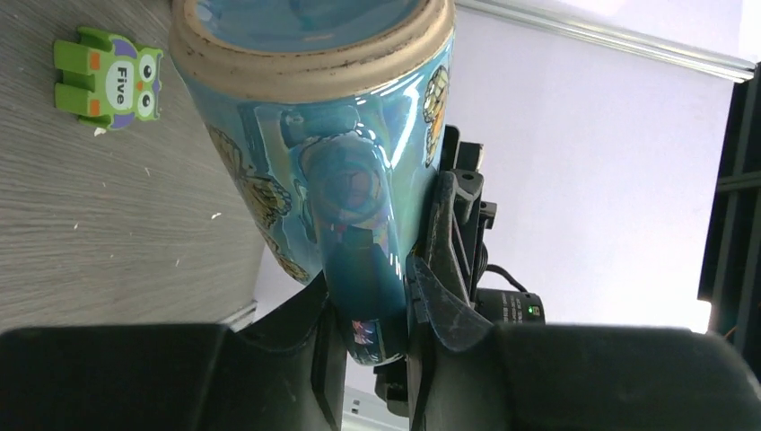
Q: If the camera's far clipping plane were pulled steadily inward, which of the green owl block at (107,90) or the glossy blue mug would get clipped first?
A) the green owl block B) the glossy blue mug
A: A)
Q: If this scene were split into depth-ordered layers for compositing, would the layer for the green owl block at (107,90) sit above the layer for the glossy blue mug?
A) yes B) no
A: B)
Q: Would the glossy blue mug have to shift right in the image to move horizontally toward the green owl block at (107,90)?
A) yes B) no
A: B)
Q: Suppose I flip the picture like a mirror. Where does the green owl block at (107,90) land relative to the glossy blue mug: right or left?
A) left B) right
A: B)
